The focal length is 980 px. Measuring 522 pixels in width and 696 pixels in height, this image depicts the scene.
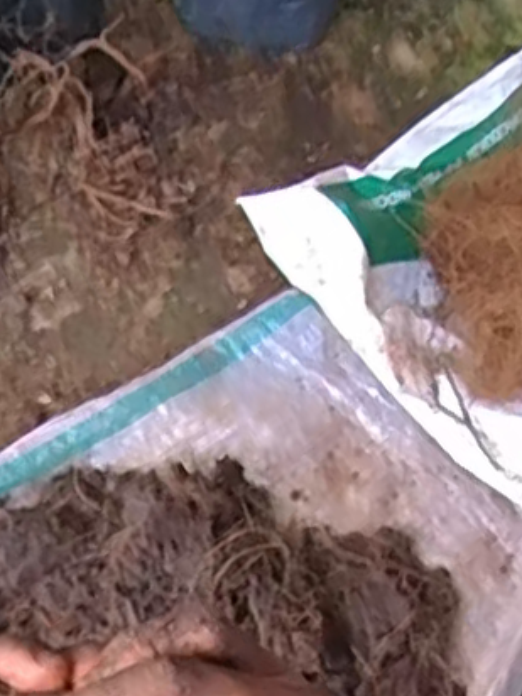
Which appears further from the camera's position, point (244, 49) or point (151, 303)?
point (244, 49)

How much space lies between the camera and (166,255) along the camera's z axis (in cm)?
75.3

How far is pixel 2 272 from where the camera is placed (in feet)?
2.424

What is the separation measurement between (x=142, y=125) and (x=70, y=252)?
0.446ft

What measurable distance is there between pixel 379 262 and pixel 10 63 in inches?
12.27

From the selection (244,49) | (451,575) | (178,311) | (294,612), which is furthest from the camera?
(244,49)

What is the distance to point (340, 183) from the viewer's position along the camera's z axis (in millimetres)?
740

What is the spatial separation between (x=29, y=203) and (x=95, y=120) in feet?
0.267

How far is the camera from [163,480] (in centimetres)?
62.8

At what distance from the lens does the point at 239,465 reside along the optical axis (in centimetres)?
65.4

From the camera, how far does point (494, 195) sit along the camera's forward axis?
0.698 meters

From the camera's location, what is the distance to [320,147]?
2.660ft

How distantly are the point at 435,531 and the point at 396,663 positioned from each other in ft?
0.336

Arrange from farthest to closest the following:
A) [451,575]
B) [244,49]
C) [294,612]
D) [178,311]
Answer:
1. [244,49]
2. [178,311]
3. [451,575]
4. [294,612]

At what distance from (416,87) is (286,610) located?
49.4 cm

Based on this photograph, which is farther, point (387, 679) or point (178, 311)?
point (178, 311)

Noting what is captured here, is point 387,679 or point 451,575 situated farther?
point 451,575

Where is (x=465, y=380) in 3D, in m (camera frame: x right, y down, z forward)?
(0.134, 0.022, 0.632)

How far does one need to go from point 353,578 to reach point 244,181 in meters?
0.344

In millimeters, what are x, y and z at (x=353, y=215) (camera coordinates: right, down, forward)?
(66, -94, 693)

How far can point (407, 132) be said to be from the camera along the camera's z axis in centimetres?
81.4

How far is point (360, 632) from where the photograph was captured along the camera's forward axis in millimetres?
566

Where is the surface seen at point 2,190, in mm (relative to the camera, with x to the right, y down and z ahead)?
(-191, -117, 760)
